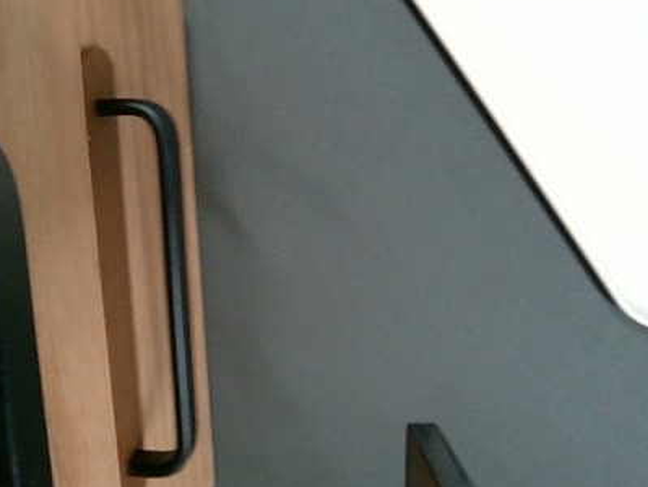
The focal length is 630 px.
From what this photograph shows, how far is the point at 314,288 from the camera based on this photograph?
0.398 metres

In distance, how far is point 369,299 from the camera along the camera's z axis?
1.300 feet

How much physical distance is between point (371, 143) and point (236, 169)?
84 millimetres

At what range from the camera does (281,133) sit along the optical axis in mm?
378

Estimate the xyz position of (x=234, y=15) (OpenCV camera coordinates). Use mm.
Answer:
(-53, -136, 365)

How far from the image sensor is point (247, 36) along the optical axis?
0.367 m

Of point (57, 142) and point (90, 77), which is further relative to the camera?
point (90, 77)

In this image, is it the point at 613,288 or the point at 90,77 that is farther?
the point at 613,288

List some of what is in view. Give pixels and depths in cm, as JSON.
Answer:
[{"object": "white tray", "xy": [570, 43], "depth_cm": 35.1}, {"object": "grey desk", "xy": [343, 254], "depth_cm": 39.1}]

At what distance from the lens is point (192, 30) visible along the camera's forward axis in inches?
14.55

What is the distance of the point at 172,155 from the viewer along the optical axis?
0.837ft

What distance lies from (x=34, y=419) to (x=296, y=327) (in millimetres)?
288

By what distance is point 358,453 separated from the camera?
420 mm

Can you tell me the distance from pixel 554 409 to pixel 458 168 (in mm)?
159

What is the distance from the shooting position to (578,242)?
373mm

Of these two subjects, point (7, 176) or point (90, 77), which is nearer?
point (7, 176)

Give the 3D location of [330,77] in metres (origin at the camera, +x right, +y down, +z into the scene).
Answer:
(0.003, -0.098, 0.368)
